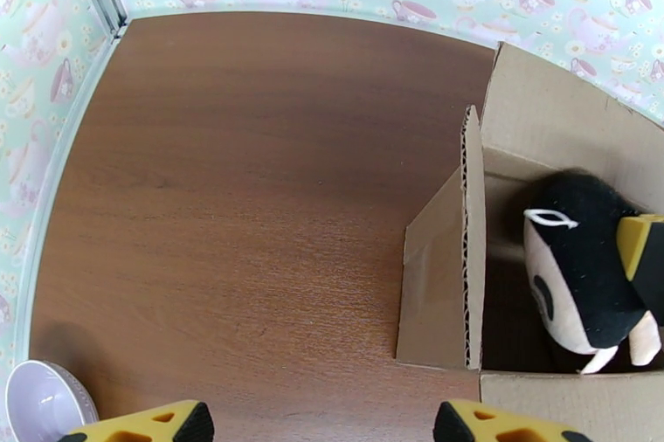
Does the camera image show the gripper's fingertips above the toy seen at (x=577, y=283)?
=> No.
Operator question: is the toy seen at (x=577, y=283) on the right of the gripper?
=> Yes.
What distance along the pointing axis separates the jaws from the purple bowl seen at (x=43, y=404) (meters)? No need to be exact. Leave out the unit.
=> 0.09
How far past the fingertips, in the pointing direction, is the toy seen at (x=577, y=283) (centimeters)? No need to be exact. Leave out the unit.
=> 7
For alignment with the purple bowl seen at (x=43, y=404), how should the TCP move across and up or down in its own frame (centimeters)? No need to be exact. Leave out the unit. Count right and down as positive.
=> -29, 19
